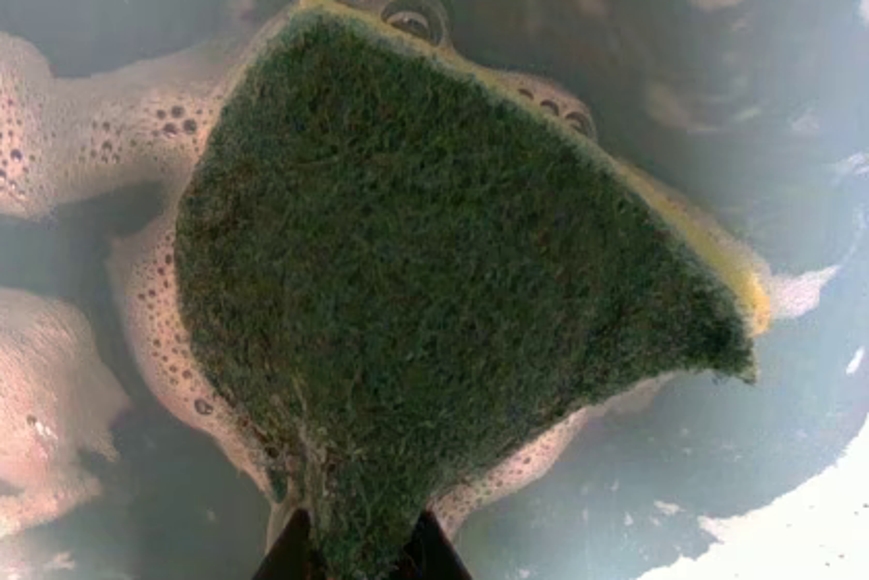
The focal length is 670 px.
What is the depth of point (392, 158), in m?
0.081
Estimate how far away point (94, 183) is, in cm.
8.3
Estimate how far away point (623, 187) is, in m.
0.083
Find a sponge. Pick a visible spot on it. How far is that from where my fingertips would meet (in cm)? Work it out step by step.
Where the fingertips would meet: at (354, 544), depth ≈ 9.5 cm
Sponge: at (441, 282), depth ≈ 8.2 cm
Forward = object depth - fingertip depth = 8.2 - 9.5 = -1.3 cm
Right of the fingertips ≈ 1.1 cm
Down from the fingertips ≈ -3.7 cm
Total distance = √(forward² + right² + down²) = √((-1.3)² + 1.1² + (-3.7)²) = 4.1 cm
